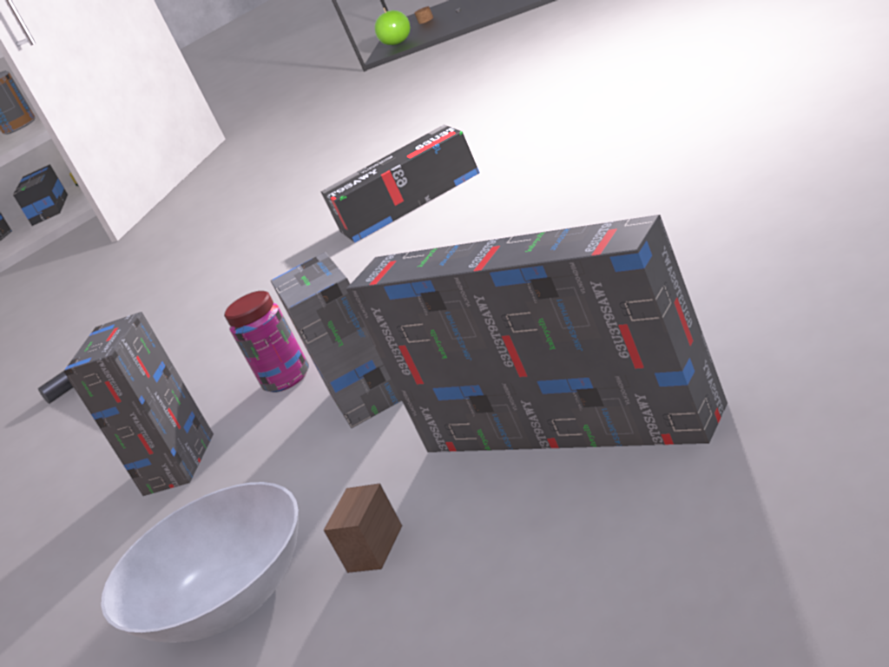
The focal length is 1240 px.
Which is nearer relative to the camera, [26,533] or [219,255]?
[26,533]

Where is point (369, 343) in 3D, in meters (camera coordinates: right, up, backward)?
(-0.076, -0.010, -1.252)

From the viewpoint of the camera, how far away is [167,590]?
1.12 meters

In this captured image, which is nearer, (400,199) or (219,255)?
(400,199)

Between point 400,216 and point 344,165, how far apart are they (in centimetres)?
36.1

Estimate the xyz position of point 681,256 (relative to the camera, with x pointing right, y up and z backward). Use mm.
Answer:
(251, 82, -1313)

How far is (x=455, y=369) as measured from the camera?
1094 mm

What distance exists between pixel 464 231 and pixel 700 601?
2.728 ft

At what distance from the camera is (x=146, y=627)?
1.07 m

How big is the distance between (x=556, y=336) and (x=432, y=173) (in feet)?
2.54

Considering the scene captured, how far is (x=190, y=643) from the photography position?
1.06 m

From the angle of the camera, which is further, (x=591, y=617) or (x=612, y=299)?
(x=612, y=299)

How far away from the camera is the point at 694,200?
141.8cm

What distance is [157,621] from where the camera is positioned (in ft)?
3.57

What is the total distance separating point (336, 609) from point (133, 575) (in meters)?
0.22

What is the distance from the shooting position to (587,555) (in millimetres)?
953

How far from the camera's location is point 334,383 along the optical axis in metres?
1.25
